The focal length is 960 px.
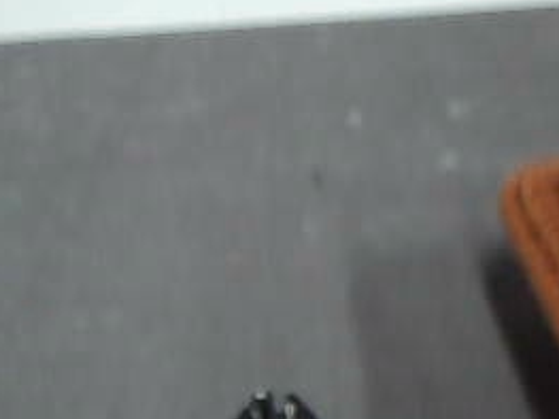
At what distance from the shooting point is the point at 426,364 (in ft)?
1.290

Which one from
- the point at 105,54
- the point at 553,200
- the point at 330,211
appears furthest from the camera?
the point at 105,54

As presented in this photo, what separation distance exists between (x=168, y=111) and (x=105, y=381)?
0.924ft

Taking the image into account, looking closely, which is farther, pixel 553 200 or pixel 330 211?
pixel 330 211

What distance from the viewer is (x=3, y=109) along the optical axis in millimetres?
660

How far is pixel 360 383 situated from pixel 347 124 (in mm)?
254

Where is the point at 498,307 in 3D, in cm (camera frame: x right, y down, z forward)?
(9.7, 4.3, 42.6)

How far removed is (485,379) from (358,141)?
231mm

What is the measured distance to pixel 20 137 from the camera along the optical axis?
61.7 centimetres

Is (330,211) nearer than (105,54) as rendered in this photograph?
Yes

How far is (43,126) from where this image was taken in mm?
632

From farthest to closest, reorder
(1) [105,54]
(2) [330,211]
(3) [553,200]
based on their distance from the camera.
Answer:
(1) [105,54], (2) [330,211], (3) [553,200]

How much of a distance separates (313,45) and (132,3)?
6.03 inches

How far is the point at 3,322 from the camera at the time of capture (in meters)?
0.438

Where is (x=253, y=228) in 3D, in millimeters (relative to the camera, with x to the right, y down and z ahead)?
(-13, 10, 497)

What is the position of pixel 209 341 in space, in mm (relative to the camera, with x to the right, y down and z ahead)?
(-30, 57, 416)

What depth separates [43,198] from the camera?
53.9 centimetres

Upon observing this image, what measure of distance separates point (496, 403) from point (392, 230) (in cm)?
13.6

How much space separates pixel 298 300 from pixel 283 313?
1.2 cm

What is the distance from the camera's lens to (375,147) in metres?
0.573

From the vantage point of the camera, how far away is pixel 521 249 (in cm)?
35.4

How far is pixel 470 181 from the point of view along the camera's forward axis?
1.731ft
